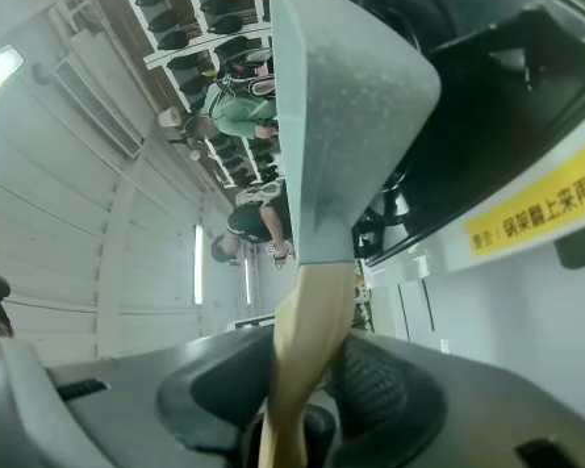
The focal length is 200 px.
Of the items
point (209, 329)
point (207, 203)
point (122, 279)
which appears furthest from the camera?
point (207, 203)

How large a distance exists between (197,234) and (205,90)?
1984 millimetres

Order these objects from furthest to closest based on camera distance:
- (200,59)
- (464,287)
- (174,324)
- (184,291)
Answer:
(184,291), (174,324), (200,59), (464,287)

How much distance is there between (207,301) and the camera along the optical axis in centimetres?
346.7

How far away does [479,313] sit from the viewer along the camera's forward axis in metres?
0.118

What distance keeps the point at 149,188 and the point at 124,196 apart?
1.995 ft

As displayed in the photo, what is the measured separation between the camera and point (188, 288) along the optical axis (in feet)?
9.735

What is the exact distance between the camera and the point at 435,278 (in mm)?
181

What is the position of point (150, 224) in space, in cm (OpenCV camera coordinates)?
(-185.0, -12.7, 228.2)

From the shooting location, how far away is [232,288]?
4521mm

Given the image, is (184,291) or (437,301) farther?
(184,291)

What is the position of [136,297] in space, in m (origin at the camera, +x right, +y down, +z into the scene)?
(-1.755, 0.710, 1.847)

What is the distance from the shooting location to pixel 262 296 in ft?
14.921

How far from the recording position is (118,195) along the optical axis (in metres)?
1.708

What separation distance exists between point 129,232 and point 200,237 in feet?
3.479

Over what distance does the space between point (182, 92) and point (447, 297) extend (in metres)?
2.105

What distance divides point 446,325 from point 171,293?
3.087m

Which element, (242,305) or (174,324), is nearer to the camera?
(174,324)

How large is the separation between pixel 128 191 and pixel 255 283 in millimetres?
3409

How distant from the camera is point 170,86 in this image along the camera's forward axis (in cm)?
180.5

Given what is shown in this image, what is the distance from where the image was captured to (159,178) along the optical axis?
2516 mm

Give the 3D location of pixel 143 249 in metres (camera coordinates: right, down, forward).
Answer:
(-1.813, 0.184, 2.107)

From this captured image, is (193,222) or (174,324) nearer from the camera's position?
(174,324)
